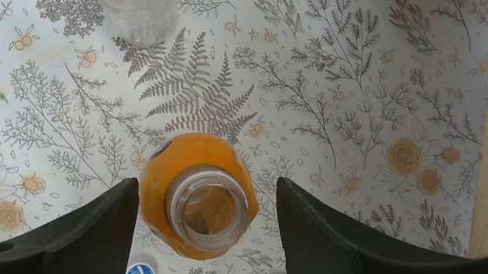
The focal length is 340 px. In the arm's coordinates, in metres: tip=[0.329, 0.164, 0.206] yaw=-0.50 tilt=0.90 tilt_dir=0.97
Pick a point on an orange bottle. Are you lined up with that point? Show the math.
Orange bottle: at (155, 190)
Spot straight below the gripper: (206, 186)
Offset right in the picture ≈ -0.022 m
Offset up in the picture ≈ -0.003 m
Picture right, in the arm's axes = (cos(yaw), sin(yaw)) = (cos(-0.50), sin(-0.50)) = (0.878, -0.479)
Picture up, in the arm's axes = (-sin(yaw), cos(yaw)) = (0.479, 0.878)
Move = offset right × picture right + offset up × picture up = -0.022 × (0.878, -0.479) + (-0.003) × (0.479, 0.878) = (-0.021, 0.008) m
New position = tip + move = (0.329, 0.164) + (-0.021, 0.008) = (0.308, 0.172) m
Length of the move = √((-0.021)² + 0.008²) = 0.022 m
Lined up (within 0.02 m)? 0.022 ≥ 0.02, so no
